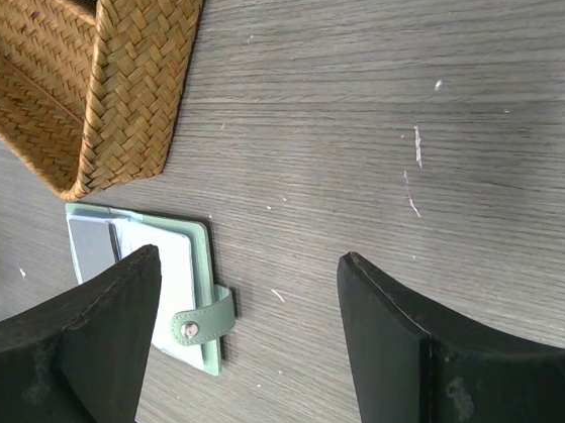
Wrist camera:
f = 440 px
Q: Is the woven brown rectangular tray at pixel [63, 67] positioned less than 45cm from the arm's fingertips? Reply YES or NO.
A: YES
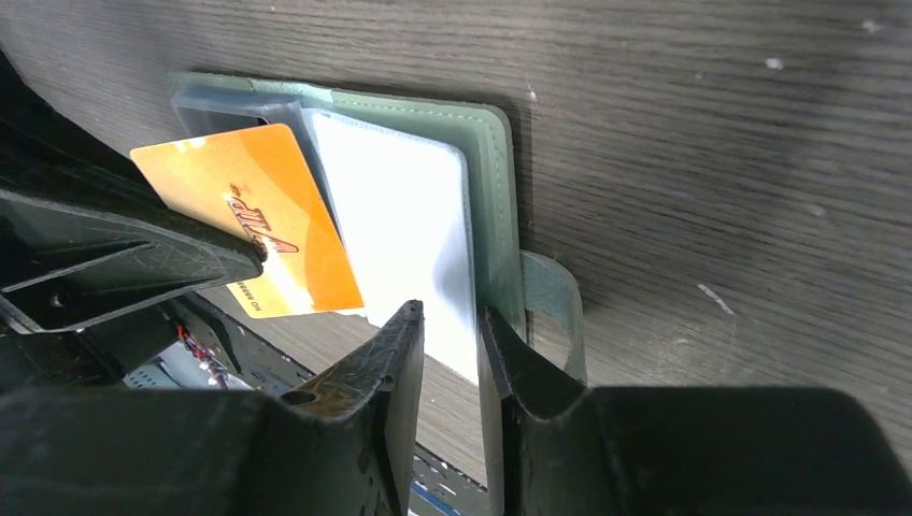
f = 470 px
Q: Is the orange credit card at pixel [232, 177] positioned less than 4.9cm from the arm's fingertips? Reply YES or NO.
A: NO
